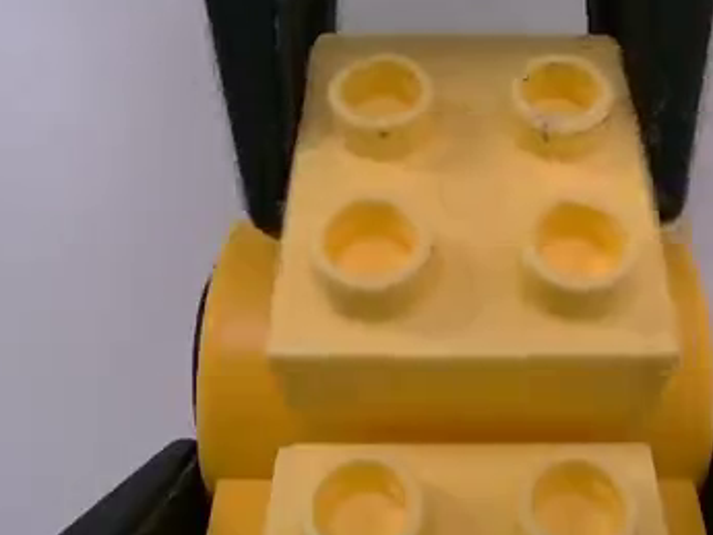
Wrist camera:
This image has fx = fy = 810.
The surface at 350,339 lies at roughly 6.6 cm from the camera.
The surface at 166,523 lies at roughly 7.7 cm from the camera.
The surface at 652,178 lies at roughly 7.8 cm from the camera.
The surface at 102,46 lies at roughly 17.9 cm from the camera.
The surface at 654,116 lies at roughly 7.5 cm from the camera.
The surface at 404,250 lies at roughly 7.0 cm from the camera.
